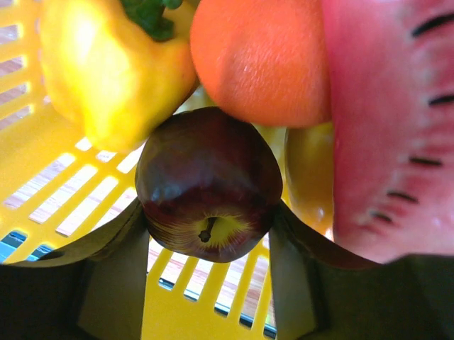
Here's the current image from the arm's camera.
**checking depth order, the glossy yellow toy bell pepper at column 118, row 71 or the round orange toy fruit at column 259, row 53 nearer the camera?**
The round orange toy fruit

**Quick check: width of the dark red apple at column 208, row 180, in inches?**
2.4 inches

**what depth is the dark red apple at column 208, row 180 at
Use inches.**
4.1 inches

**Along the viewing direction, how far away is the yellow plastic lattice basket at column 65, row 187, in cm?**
15.2 centimetres

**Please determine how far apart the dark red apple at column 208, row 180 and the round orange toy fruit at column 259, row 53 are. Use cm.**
4.7 centimetres

